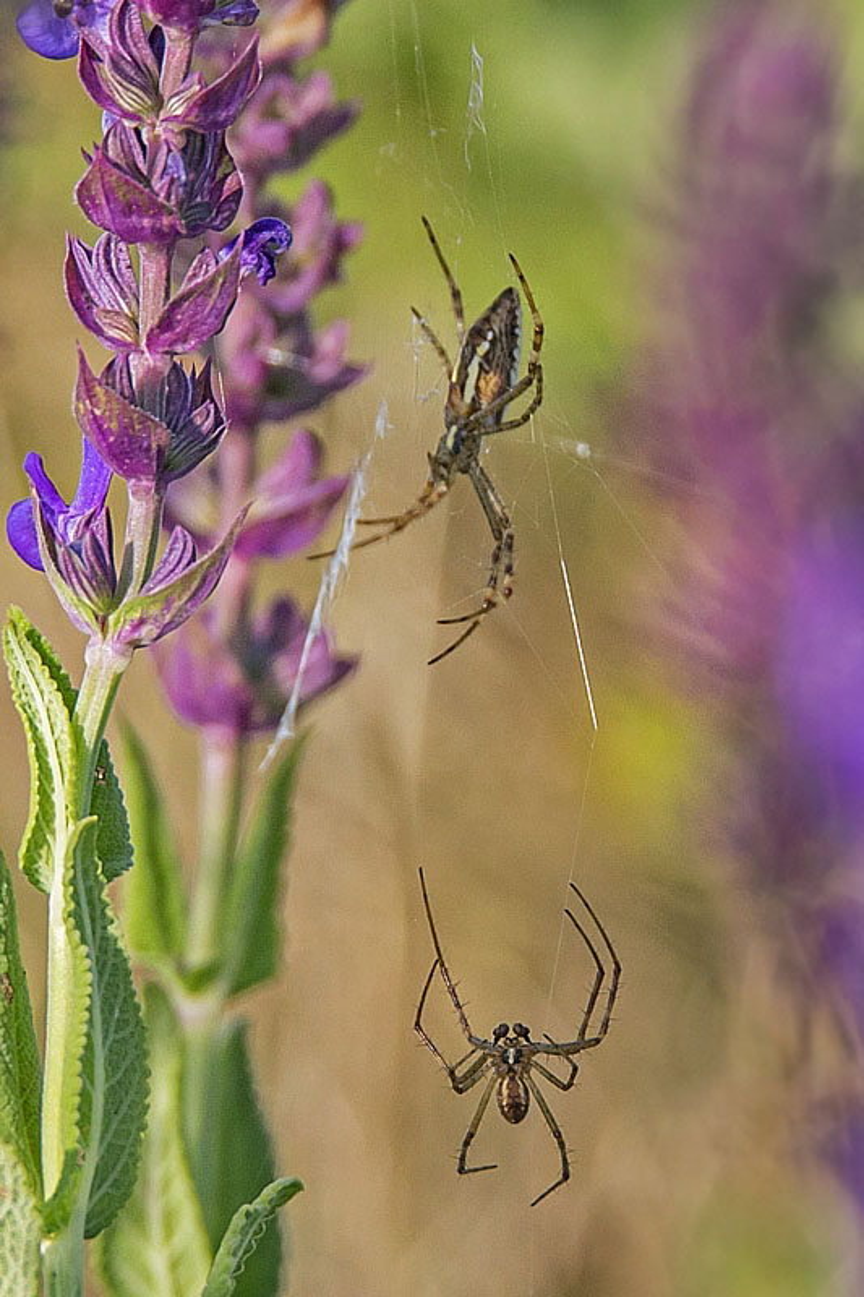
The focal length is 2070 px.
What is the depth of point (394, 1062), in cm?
28.9
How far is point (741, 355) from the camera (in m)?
0.24
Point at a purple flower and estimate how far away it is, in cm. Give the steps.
Location: (245, 670)
Edge pixels: (162, 684), (354, 659)
Apparent span = √((354 − 162)² + (684 − 659)²) = 194 px
True span ≈ 1.9 cm
Depth = focal length × true span ÷ apparent span = 2070 × 1.9 ÷ 194 = 20.3 cm
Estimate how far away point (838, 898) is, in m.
0.23
